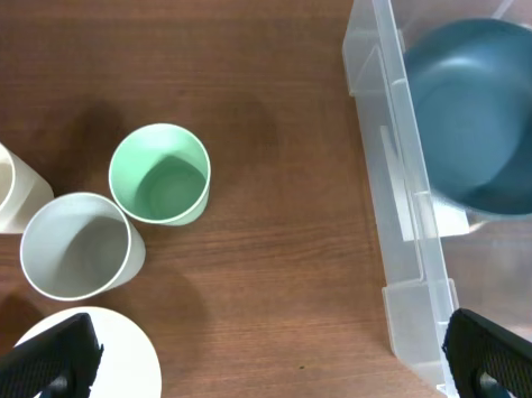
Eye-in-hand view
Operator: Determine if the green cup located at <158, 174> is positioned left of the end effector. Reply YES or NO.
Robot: YES
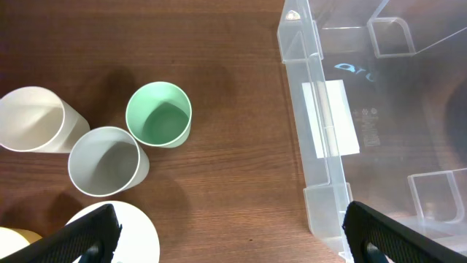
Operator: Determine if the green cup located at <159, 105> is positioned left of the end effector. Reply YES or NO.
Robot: YES
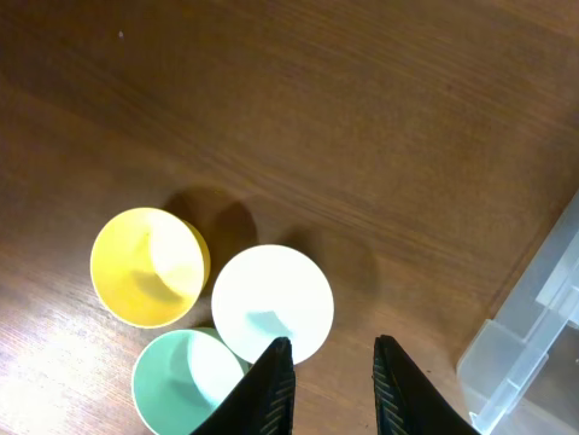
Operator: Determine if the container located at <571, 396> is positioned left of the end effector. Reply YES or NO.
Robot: NO
